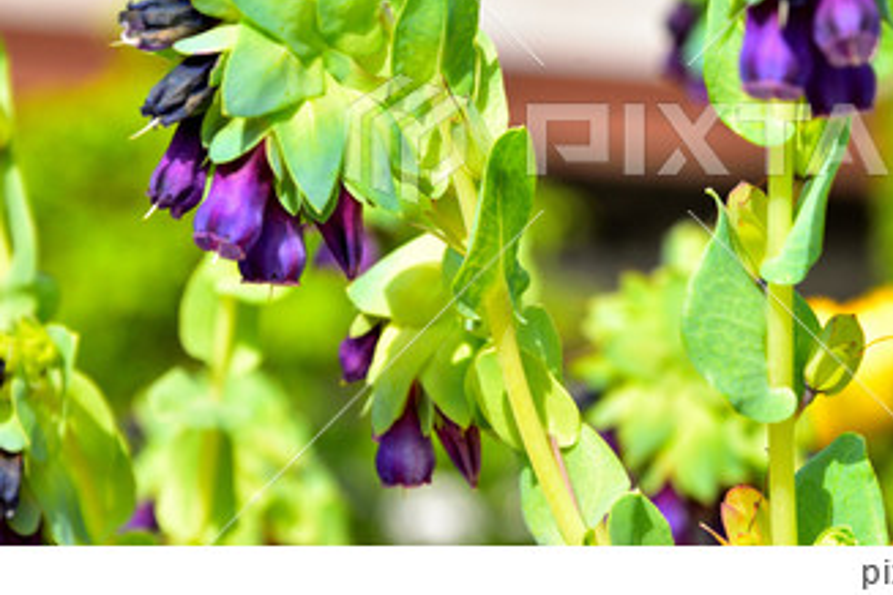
So how far away from us is the purple flower cluster at (233, 184) in this picture? Round it.
42 centimeters
What is the depth value of the drooping purple floret at (236, 206)? Round it.
42 centimeters
Depth of the spot at pixel (279, 80) from the viewer? Round it.
41 centimeters
What's the depth of the flower stalk at (779, 350) in this frame? Round it.
43 centimeters
Determine whether the spot at pixel (247, 110) is positioned farther from the camera than the spot at pixel (716, 432). Yes or no?
no
the depth at the spot at pixel (72, 440)? Round it.
50 centimeters
